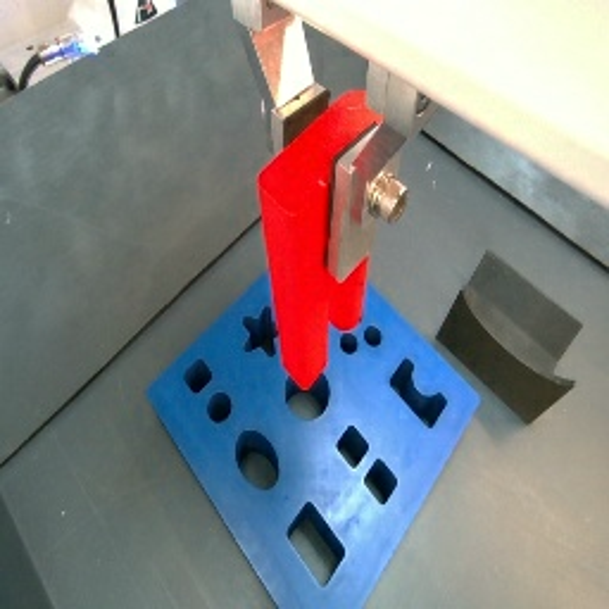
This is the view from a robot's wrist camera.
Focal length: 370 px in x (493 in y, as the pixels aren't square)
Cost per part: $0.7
**Question:** Give me the depth of the blue block seen at (262, 455). Answer in centimeters.
**Answer:** 37.0 cm

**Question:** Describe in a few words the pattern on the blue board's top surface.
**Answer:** Cut-out holes in various shapes

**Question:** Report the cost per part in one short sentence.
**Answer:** The cost per part is $0.7.

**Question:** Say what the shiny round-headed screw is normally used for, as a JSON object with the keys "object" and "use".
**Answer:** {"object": "screw", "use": "fastening parts together"}

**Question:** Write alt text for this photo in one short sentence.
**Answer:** A metal gripper holds a red two-pronged piece above a blue board with shaped holes.

**Question:** Quick one: depth of pixel (217, 55) (centimeters)?
**Answer:** 44.9 cm

